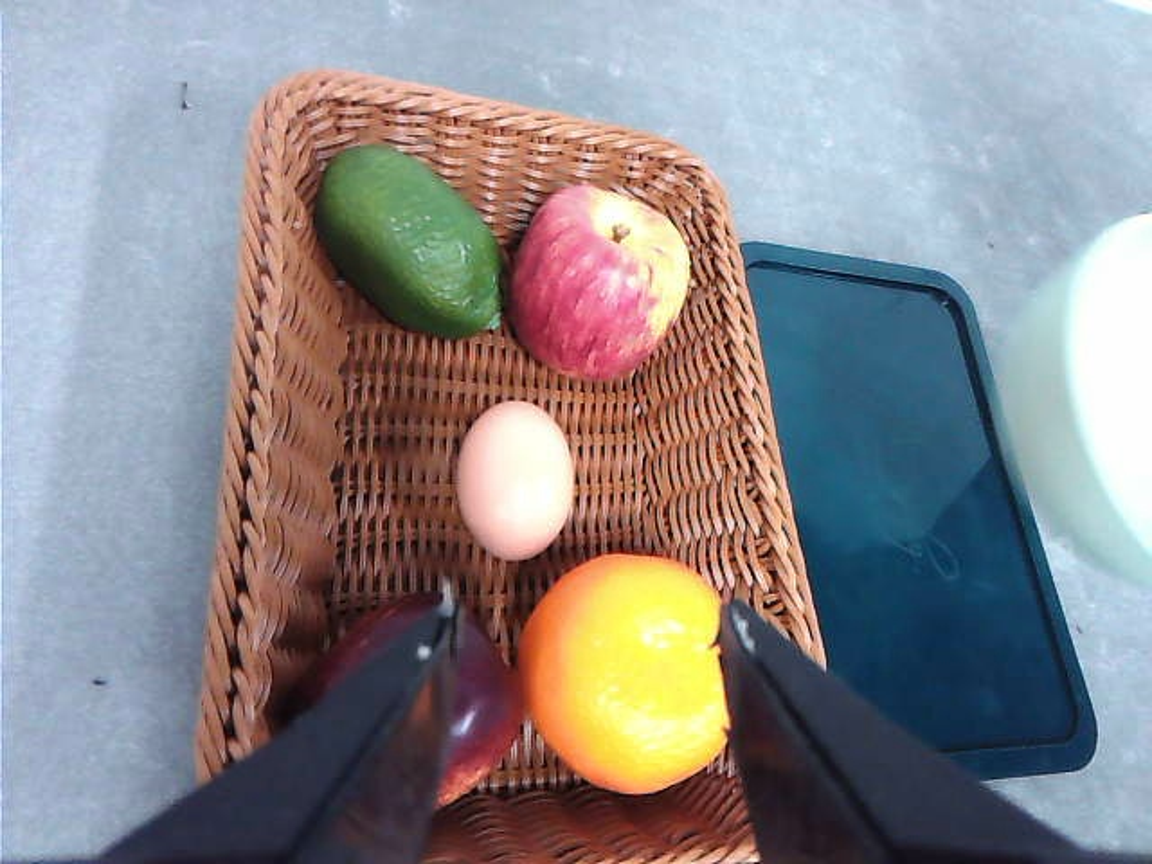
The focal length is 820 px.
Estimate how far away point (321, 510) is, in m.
0.288
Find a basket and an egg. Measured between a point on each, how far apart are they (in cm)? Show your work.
Basket: pixel (272, 452), depth ≈ 25.5 cm
Egg: pixel (517, 481), depth ≈ 29.1 cm
Offset in the image plane ≈ 7.3 cm
Depth offset = 29.1 − 25.5 = 3.6 cm
Distance = √(offset in the image plane² + depth offset²) = √(7.3² + 3.6²) = 8.1 cm
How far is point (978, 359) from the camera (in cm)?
46.8
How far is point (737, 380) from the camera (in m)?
0.331
